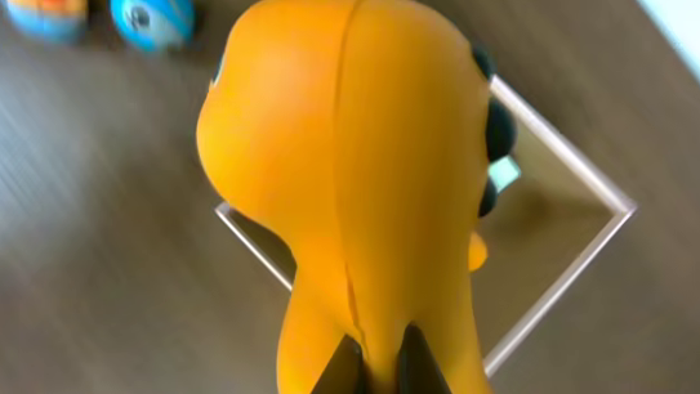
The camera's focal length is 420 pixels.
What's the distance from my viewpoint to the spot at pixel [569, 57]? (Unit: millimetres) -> Somewhere near 376 mm.
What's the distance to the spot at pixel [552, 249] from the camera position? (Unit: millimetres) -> The depth is 299 mm.
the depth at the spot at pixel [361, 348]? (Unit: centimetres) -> Depth: 8.5 cm.
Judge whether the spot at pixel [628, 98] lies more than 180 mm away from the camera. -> Yes
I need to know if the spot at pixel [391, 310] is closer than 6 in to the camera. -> Yes
